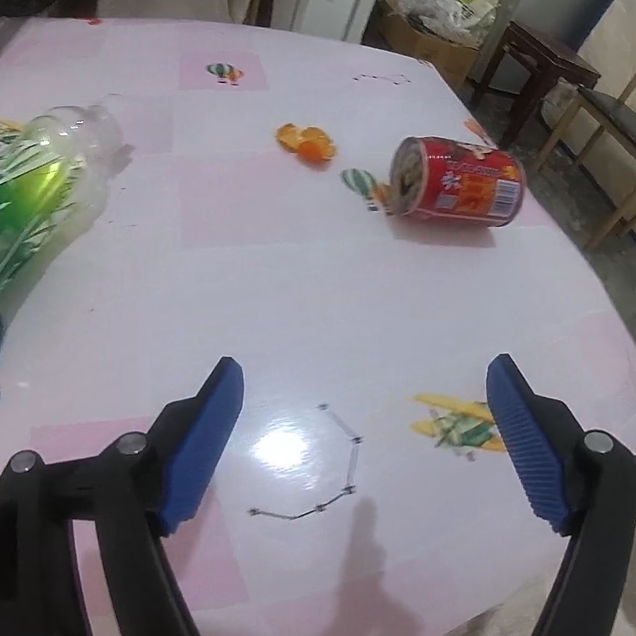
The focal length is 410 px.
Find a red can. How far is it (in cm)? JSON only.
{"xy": [439, 176], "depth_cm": 27.1}
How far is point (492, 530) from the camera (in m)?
0.18
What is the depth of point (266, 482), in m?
0.17
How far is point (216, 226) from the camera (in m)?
0.26
